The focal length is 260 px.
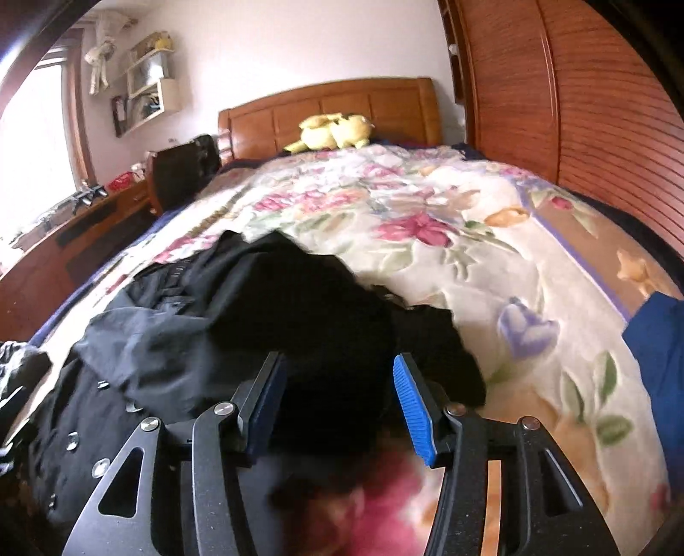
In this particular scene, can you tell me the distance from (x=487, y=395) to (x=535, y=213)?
1.125 feet

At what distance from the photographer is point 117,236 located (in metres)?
1.139

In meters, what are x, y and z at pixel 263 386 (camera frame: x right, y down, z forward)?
(-0.028, 0.034, 0.088)

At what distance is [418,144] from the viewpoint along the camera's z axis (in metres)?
1.295

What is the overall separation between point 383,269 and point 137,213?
169.2 centimetres

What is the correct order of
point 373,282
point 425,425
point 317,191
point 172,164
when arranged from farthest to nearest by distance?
point 172,164 → point 317,191 → point 373,282 → point 425,425

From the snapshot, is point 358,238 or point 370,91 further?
point 370,91

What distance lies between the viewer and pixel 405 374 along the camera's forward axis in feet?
0.323

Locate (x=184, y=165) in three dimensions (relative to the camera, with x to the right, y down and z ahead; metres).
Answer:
(-0.827, -0.666, 1.114)

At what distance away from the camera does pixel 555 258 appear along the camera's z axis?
0.265 metres

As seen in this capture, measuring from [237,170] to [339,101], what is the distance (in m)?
0.732

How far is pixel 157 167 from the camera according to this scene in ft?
2.949

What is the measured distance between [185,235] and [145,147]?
172.8cm

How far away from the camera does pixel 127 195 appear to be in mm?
1123

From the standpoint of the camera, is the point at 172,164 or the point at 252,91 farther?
the point at 252,91

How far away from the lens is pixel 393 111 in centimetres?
129.3

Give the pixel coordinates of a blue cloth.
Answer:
[658,342]

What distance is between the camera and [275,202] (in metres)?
0.750
